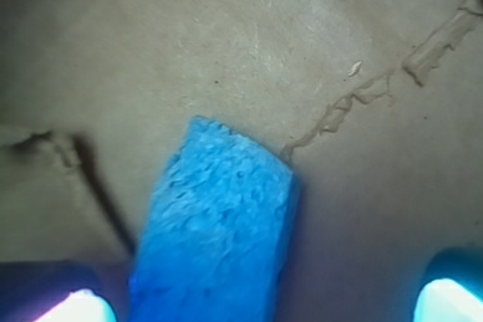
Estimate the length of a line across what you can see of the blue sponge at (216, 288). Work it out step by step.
Physical size ≈ 2.6 cm
Endpoints: (135, 271), (274, 301)
Size in pixels = √((274 − 135)² + (301 − 271)²) = 142 px
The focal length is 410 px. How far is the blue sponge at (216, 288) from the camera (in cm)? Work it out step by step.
Distance = focal length × physical size / size in pixels = 410 × 2.6 / 142 = 7.5 cm
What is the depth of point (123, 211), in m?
0.096
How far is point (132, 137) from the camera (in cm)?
9.7
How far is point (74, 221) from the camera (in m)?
0.096
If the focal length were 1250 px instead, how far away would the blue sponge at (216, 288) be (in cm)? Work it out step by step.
Distance = focal length × physical size / size in pixels = 1250 × 2.6 / 142 = 22.9 cm
